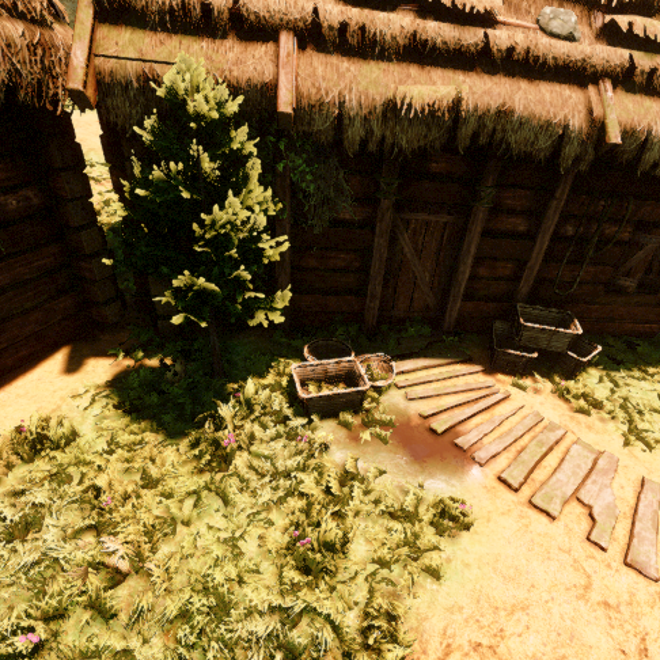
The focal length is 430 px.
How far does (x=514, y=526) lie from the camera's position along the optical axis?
4471mm

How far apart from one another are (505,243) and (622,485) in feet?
12.5

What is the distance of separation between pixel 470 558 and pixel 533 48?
602 cm

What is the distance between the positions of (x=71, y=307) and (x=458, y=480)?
19.4 feet

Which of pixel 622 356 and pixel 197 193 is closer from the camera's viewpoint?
pixel 197 193

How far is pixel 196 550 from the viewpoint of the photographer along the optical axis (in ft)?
13.6

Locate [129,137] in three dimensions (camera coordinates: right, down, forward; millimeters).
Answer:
(-2319, -2223, 5587)

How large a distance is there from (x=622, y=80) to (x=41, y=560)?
339 inches

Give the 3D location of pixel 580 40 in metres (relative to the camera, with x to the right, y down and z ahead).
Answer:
(3.27, -3.72, 5.75)

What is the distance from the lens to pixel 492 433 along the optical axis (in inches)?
222

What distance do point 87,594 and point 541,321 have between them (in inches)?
275

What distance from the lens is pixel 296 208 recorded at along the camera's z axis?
6.32m

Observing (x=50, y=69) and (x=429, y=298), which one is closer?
(x=50, y=69)

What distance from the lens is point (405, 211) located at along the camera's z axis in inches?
258

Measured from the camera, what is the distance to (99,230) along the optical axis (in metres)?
6.78

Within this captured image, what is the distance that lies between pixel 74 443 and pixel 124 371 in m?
1.33

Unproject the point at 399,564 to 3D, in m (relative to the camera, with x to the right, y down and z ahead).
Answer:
(0.71, 2.34, 4.08)

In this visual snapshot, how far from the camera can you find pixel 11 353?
20.0ft

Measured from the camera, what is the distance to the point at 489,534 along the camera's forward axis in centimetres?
438

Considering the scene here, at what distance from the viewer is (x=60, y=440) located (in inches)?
202

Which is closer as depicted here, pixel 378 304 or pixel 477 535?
pixel 477 535

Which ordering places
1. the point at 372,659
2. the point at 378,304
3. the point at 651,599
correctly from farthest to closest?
1. the point at 378,304
2. the point at 651,599
3. the point at 372,659

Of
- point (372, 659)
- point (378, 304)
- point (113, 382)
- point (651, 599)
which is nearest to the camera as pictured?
point (372, 659)
